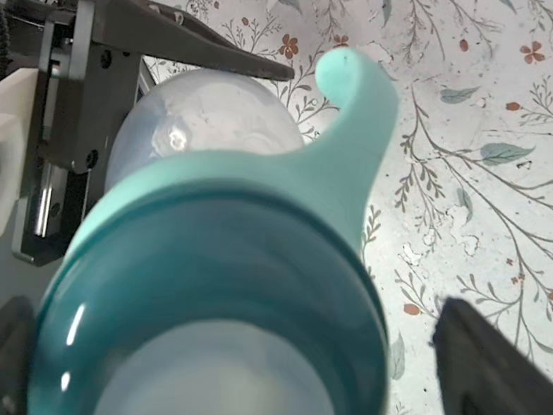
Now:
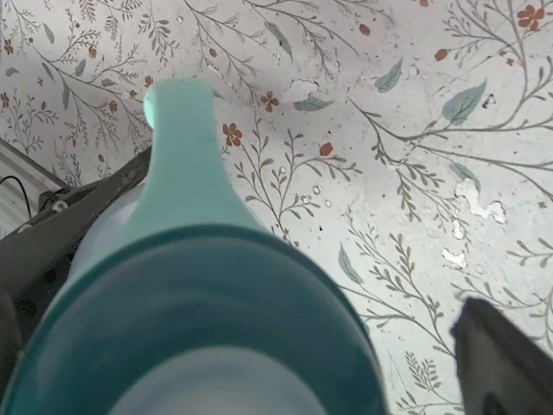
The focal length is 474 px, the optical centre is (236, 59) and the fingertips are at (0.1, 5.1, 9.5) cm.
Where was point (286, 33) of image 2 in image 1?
[394, 1]
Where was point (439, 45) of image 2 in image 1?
[516, 98]
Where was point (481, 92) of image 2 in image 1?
[524, 154]
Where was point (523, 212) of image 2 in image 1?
[490, 257]
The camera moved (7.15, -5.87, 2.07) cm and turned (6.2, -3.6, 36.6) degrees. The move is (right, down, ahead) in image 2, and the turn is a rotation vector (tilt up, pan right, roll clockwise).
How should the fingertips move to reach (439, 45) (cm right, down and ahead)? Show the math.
Match in image 1: (516, 98)
Lens distortion: small
Corrected for the turn = (516, 98) rotated by (-6.2, 3.6, -36.6) degrees = (537, -42)
Parallax in x = 537 − 439 = 98 px
Pixels from centre = 537 − 236 = 301 px
Depth = (focal length × move right − pixels from centre × move ahead) / parallax = (474 × 7.15 − 301 × 2.07) / 98 = (3389.1 − 623.07) / 98 = 2766.03 / 98 = 28.2 cm
Right of the camera = (x − centre x) × depth / focal length = (439 − 236) × 28.2 / 474 = 12.1 cm
Down from the camera = (y − centre y) × depth / focal length = (45 − 59) × 28.2 / 474 = -0.8 cm
From the fingertips = (right, down, depth) − fingertips = (12.1, -0.8, 28.2) − (0.1, 5.1, 9.5) = (12.0, -5.9, 18.7) cm
Between the fingers? no
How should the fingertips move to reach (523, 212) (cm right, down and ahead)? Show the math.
Match in image 1: (490, 257)
Lens distortion: small, but non-square pixels can throw off triangulation
Depth by eye ≈ 27.0 cm
Right of the camera ≈ 16.3 cm
Down from the camera ≈ 8.2 cm
From the fingertips = (right, down, depth) − fingertips = (16.3, 8.2, 27.0) − (0.1, 5.1, 9.5) = (16.2, 3.1, 17.5) cm
Between the fingers? no
